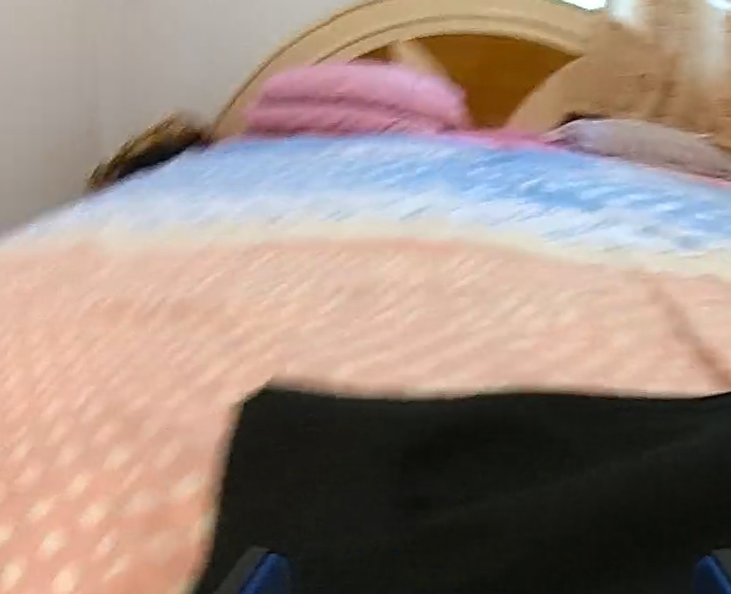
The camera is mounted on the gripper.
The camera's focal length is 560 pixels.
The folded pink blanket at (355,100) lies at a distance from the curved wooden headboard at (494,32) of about 62.7 centimeters.
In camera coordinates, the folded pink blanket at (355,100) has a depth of 145.3 centimeters.
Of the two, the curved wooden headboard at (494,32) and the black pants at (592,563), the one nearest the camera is the black pants.
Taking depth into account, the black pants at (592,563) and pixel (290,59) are 197.4 centimeters apart.
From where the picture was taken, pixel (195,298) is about 34.8 centimeters away.
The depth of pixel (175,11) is 185.8 centimeters.
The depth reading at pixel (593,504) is 13.4 centimeters.
